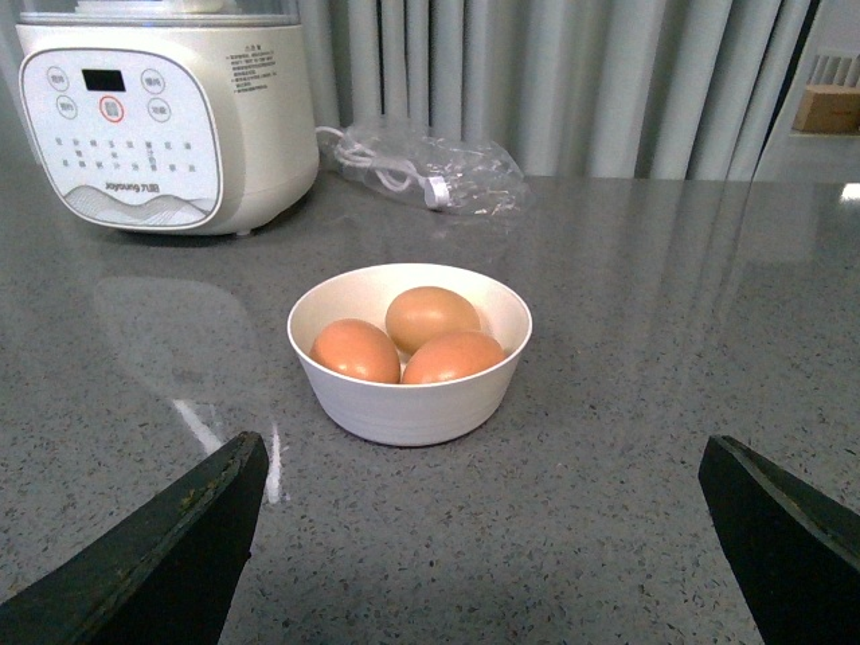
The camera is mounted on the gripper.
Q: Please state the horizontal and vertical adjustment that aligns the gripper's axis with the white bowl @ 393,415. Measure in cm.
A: You'd move 2.5 centimetres left and 7.7 centimetres down.
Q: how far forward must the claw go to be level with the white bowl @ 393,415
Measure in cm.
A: 10.3 centimetres more.
